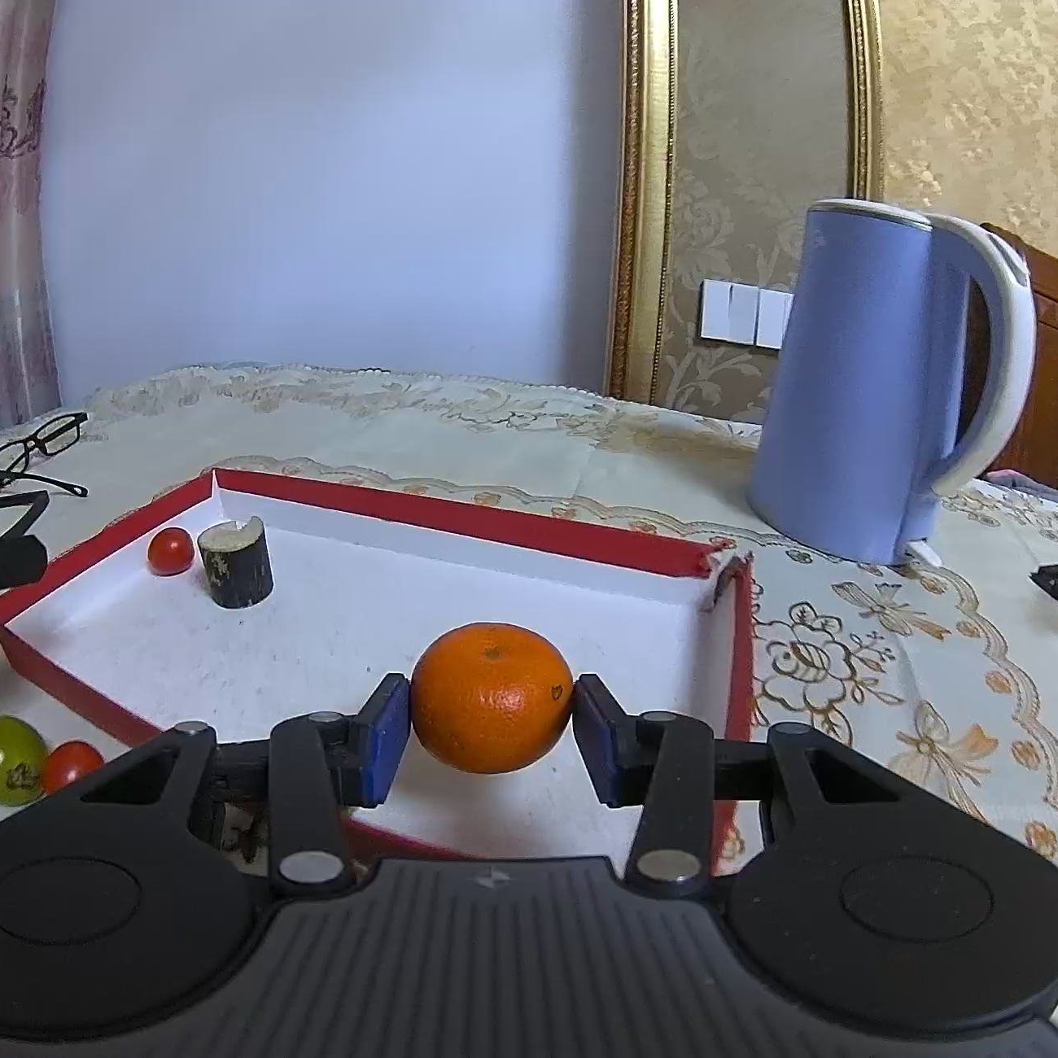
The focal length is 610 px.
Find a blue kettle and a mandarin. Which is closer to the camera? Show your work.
Blue kettle: at (857, 461), depth ≈ 32.9 cm
Mandarin: at (491, 688), depth ≈ 12.9 cm
Comparison: 12.9 < 32.9
Closer: mandarin
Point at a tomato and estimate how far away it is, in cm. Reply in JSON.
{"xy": [7, 751], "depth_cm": 15.7}
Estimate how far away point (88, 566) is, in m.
0.277
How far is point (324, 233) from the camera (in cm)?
93.1
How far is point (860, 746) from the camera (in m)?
0.209
